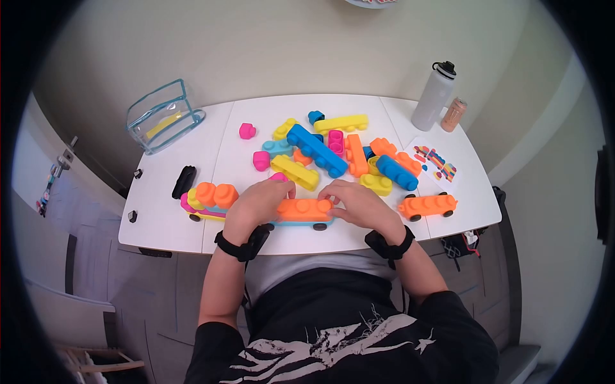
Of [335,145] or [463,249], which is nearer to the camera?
[335,145]

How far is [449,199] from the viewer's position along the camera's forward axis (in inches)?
18.22

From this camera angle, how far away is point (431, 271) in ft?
1.06

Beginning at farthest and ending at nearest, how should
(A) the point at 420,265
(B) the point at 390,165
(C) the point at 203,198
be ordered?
(B) the point at 390,165, (C) the point at 203,198, (A) the point at 420,265

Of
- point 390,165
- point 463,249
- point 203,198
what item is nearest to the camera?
point 203,198

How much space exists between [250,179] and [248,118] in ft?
0.88

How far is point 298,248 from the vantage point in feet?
1.50

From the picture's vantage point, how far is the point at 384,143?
19.54 inches

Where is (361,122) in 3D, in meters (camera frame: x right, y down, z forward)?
(0.162, -0.240, 0.599)

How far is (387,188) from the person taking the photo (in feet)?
1.58

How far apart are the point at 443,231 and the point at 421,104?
43.9cm

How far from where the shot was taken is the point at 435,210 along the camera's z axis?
0.46 m

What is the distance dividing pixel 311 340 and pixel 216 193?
12.44 inches

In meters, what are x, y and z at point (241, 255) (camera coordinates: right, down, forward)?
(-0.119, 0.102, 0.307)

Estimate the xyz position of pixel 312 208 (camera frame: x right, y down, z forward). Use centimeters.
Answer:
(0.1, 2.8, 41.4)

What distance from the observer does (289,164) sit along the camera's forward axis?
0.50 m

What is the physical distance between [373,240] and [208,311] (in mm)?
365

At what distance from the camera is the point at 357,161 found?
50.4 cm

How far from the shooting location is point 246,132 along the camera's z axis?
0.56 m

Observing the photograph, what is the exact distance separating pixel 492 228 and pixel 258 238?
6.004 ft

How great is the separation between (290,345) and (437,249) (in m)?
1.30

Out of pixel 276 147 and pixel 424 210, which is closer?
pixel 424 210

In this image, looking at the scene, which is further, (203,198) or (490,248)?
(490,248)
